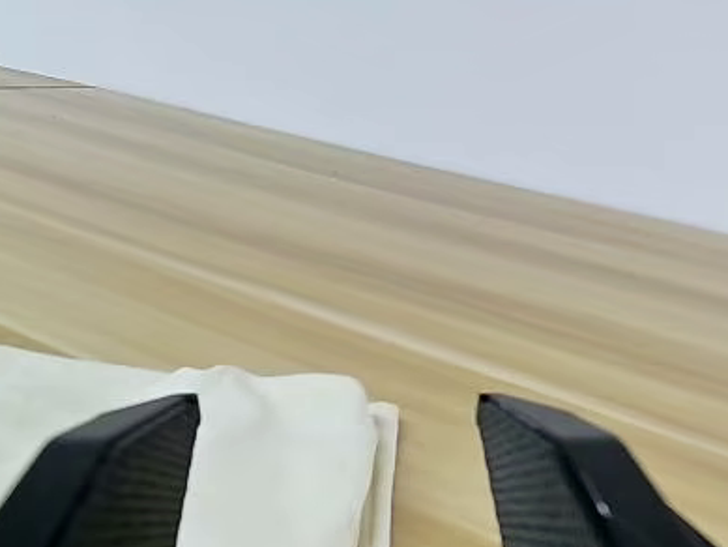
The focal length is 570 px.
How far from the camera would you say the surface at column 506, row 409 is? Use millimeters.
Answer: Depth: 91 mm.
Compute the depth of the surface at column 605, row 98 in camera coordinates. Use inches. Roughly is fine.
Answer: 22 in, roughly.
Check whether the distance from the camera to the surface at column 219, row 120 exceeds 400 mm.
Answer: Yes
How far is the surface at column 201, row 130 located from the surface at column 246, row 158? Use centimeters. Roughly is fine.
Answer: It's about 11 cm.
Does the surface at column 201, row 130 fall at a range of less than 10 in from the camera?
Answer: No
